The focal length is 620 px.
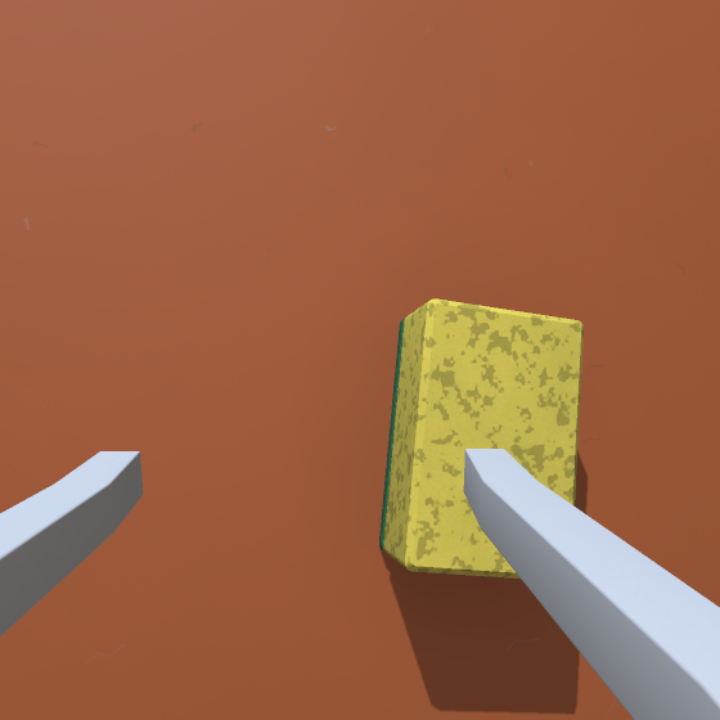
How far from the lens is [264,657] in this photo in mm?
211

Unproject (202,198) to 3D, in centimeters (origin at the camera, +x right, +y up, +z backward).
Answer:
(-5.7, 5.9, -22.6)

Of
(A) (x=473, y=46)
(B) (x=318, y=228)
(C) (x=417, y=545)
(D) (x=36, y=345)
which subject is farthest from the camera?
(A) (x=473, y=46)

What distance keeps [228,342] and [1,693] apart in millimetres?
131

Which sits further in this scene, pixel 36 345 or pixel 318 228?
pixel 318 228

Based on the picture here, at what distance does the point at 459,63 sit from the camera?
253 mm

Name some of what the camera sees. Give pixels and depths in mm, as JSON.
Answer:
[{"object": "sponge", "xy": [475, 404], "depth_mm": 198}]

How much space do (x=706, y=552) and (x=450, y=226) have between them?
0.17 meters

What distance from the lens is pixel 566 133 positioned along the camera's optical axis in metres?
0.26

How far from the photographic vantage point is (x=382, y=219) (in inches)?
9.39

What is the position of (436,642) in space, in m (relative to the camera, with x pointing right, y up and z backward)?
(0.027, -0.101, -0.223)

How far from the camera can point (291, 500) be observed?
21.9 centimetres

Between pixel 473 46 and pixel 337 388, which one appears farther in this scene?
pixel 473 46

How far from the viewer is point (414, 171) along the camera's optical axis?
243 mm

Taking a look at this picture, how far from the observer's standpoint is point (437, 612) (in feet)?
0.74

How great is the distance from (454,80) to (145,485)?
0.641 feet

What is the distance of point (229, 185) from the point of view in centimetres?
22.8

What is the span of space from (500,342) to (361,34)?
0.454ft
